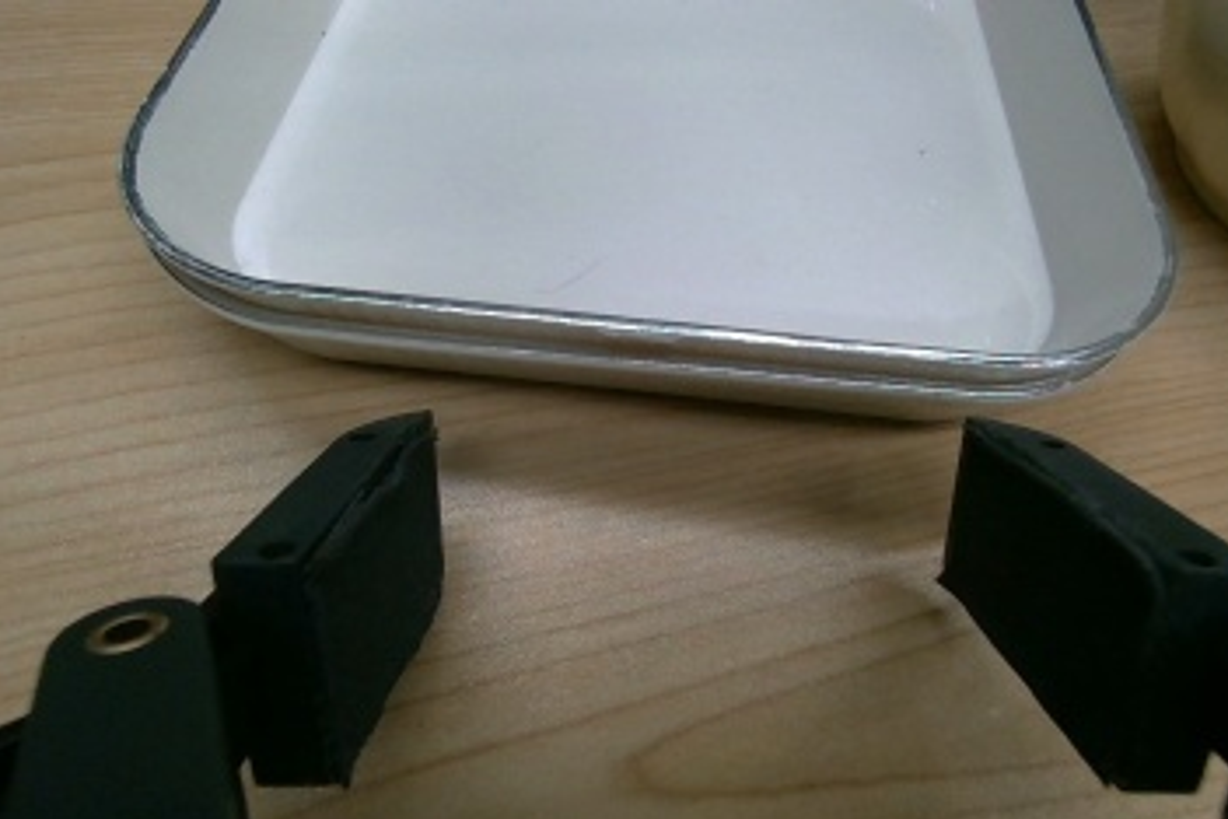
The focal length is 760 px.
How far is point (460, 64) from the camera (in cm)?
15.0
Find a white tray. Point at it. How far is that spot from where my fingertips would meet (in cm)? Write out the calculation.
Where the fingertips would meet: at (688, 471), depth ≈ 11.4 cm
White tray: at (788, 201), depth ≈ 13.6 cm
Ahead = object depth − fingertip depth = 13.6 − 11.4 = 2.2 cm
Right of the fingertips ≈ 2.0 cm
Down from the fingertips ≈ -4.7 cm
Distance = √(ahead² + right² + down²) = √(2.2² + 2.0² + (-4.7)²) = 5.6 cm
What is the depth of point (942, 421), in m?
0.121
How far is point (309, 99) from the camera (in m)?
0.142
